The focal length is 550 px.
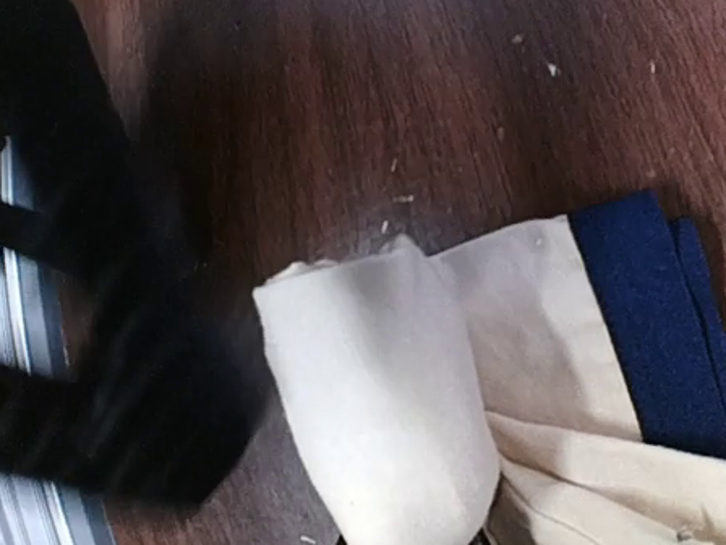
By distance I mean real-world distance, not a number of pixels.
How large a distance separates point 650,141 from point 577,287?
30 millimetres

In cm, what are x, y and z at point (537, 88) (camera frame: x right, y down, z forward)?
(3.3, -3.5, 9.8)

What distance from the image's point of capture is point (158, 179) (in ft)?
0.470

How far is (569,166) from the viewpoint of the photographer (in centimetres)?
9.5

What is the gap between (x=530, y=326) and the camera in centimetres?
9.4

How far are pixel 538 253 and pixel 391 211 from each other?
3.2 cm

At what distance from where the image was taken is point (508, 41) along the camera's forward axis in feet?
0.329

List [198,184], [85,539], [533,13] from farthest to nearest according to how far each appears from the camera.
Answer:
[85,539] > [198,184] > [533,13]

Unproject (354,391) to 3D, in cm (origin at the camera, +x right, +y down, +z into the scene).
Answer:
(-0.1, 1.6, 7.1)

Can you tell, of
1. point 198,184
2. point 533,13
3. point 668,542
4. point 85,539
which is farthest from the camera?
point 85,539

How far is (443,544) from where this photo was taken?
71 millimetres

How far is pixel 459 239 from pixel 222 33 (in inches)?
3.39

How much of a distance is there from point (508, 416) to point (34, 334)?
0.546 ft

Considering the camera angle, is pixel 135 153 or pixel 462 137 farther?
pixel 135 153

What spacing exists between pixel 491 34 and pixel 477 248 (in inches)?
1.72

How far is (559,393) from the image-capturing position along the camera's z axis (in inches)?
3.56

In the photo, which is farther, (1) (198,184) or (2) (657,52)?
(1) (198,184)

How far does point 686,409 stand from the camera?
0.080 m

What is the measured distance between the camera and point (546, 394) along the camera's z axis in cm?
9.1

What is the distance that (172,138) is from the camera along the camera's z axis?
14.2 cm

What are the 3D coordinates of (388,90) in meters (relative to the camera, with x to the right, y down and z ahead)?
(0.005, -0.039, 0.112)

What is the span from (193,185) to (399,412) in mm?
92
